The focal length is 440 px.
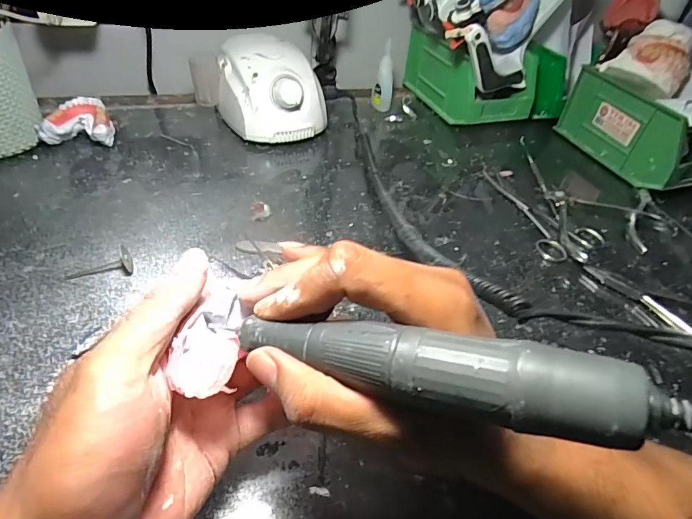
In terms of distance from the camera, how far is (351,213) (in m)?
0.415

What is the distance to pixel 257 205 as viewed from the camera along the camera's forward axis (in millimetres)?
400

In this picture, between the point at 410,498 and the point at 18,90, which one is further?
the point at 18,90

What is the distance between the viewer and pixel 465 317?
0.164 metres

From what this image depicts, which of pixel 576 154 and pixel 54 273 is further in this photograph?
pixel 576 154

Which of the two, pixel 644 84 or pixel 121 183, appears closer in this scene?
pixel 121 183

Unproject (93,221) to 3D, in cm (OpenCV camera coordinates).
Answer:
(-21.3, -3.2, 36.9)

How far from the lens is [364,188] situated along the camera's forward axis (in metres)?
0.447

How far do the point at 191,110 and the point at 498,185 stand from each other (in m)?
0.373

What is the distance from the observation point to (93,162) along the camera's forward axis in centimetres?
43.9

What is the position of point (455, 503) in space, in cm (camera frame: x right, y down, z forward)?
(5.9, 13.0, 23.3)

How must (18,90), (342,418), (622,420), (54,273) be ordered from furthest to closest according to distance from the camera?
1. (18,90)
2. (54,273)
3. (342,418)
4. (622,420)

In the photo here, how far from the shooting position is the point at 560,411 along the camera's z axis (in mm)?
126

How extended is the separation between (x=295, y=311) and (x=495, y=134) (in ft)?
1.603

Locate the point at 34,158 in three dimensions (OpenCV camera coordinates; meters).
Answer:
(-0.305, -0.099, 0.428)

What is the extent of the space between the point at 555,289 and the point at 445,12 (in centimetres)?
32.3

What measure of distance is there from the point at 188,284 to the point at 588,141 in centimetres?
54.2

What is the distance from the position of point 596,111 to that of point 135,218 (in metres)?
0.531

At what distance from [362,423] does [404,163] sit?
0.375 meters

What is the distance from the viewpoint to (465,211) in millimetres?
434

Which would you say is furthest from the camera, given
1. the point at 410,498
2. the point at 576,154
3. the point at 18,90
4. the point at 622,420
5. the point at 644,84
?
the point at 576,154

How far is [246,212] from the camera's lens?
399 mm

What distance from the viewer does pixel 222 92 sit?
50.0 centimetres
